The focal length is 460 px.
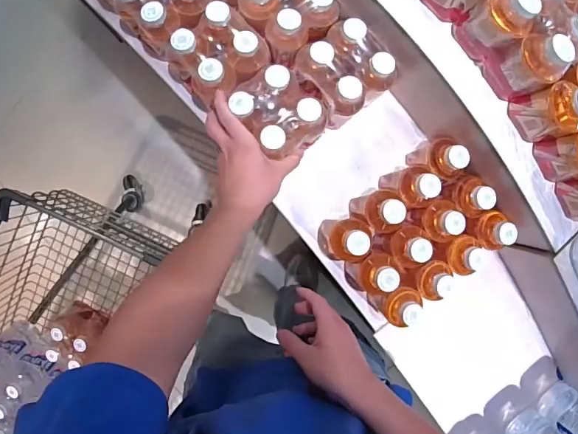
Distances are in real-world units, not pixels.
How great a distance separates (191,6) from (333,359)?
0.487 meters

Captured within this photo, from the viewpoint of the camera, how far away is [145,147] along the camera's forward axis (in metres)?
1.429

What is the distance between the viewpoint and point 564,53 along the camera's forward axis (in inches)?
14.75

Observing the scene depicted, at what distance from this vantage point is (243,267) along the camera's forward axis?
1.456 metres

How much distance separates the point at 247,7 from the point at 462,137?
332mm

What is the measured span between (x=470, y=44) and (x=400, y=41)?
92mm

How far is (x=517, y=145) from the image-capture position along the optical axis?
0.508m

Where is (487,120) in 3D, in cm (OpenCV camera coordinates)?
(24.2, -12.5, 50.9)

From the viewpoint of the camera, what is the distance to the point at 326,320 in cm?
52.8

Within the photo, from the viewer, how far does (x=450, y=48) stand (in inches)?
19.77

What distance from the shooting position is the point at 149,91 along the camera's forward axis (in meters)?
1.429

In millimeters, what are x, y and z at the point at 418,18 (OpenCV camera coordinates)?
(159, -243, 498)

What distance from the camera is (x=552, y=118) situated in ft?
1.400

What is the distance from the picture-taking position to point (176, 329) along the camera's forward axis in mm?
405

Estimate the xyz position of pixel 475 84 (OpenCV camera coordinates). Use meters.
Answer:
(0.226, -0.168, 0.505)
